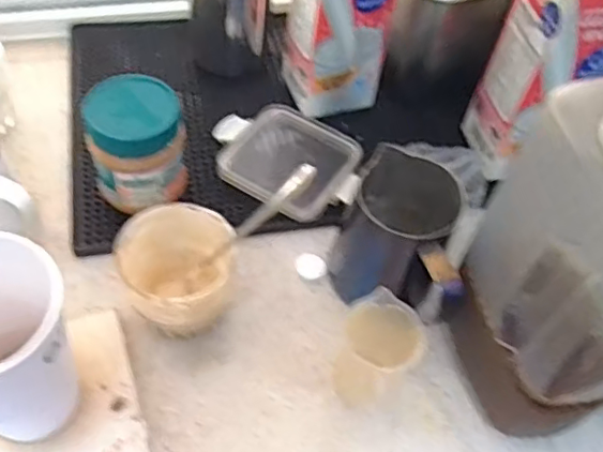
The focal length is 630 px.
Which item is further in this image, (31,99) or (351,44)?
(31,99)

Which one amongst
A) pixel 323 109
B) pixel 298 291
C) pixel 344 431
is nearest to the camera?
pixel 344 431

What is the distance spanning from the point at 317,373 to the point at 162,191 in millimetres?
189

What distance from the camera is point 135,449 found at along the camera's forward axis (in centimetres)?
41.6

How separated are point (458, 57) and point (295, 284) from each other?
0.30 meters

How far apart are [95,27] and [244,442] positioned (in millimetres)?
462

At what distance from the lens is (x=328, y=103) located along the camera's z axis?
1.992 feet

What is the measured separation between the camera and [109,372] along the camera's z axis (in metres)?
0.45

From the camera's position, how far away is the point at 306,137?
1.972 ft

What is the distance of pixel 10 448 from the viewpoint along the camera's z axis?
406 mm

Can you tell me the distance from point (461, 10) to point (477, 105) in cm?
10.1

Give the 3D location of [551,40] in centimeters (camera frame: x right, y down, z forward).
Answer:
(18.4, -13.7, 47.8)

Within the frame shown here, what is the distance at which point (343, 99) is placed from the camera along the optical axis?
61.3cm

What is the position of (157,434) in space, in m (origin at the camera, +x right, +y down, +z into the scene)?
(-0.102, 0.148, 0.445)

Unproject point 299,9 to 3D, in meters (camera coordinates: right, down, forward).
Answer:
(-0.002, -0.193, 0.566)

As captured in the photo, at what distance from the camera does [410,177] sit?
501 mm

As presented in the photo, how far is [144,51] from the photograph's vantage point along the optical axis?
0.67 metres

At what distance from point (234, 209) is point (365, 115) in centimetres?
17.6

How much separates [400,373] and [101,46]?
18.60 inches

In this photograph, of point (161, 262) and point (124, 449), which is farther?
point (161, 262)

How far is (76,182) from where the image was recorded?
0.56 meters

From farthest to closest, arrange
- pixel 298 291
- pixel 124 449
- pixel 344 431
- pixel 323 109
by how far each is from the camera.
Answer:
pixel 323 109
pixel 298 291
pixel 344 431
pixel 124 449

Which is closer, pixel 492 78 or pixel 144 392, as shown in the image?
pixel 144 392
